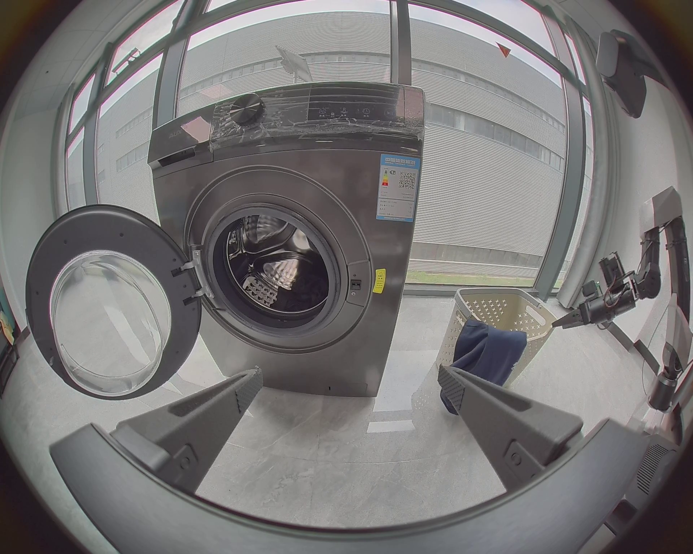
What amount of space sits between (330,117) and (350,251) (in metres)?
0.233

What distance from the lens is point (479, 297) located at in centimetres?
62.6

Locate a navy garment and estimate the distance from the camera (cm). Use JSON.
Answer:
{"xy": [490, 349], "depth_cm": 39.3}

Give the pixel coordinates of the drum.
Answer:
[277, 269]

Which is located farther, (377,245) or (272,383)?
(272,383)

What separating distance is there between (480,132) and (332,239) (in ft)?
4.125

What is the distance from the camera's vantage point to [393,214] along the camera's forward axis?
1.020 ft

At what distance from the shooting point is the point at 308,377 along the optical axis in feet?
1.772

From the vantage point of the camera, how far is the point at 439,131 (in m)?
0.838

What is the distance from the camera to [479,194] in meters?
0.988

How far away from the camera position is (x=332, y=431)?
1.601ft

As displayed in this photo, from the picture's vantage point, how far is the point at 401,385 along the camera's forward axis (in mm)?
642

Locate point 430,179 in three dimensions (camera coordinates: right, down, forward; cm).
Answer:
(49.8, -57.2, 97.3)

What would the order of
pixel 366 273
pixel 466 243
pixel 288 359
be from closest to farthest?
pixel 366 273
pixel 288 359
pixel 466 243

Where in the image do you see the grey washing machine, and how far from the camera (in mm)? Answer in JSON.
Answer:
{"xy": [288, 144], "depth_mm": 261}

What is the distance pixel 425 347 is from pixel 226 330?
31.93 inches

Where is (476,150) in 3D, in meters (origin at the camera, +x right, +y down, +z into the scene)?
(0.797, -0.770, 0.865)

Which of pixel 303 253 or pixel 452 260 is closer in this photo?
pixel 303 253

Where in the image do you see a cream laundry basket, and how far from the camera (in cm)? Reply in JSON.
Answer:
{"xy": [499, 298], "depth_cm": 63.4}

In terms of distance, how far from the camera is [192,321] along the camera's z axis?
38.2 centimetres

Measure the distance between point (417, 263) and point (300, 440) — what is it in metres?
1.148
